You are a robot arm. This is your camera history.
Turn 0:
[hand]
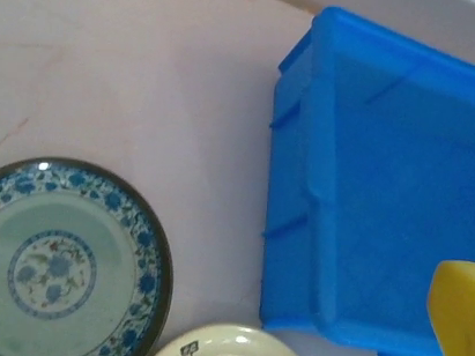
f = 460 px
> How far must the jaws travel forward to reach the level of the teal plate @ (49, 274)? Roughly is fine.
14 cm
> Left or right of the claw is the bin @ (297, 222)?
right
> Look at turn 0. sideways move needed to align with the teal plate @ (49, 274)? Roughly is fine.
left: 9 cm
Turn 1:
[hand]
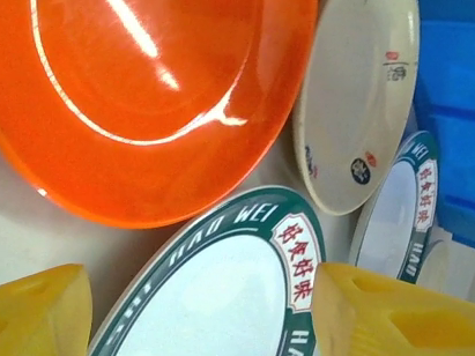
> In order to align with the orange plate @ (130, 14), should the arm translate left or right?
left
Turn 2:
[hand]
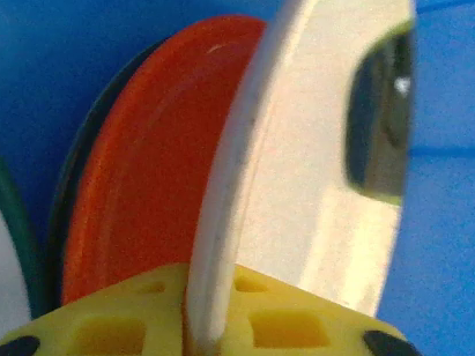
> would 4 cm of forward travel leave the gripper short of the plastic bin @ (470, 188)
yes
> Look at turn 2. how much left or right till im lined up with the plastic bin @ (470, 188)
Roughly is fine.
right: 11 cm
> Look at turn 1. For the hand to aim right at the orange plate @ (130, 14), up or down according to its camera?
up
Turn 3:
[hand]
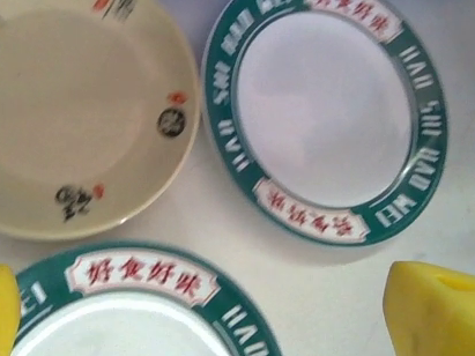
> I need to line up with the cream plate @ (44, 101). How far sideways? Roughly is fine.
left: 8 cm
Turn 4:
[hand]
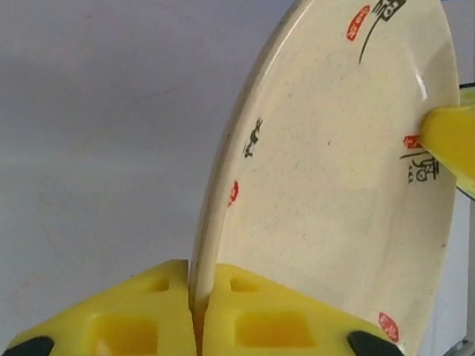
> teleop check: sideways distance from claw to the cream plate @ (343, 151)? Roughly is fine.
right: 4 cm
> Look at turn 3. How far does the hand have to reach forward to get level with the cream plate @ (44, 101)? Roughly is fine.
15 cm
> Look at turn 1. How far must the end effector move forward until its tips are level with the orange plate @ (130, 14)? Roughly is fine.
8 cm
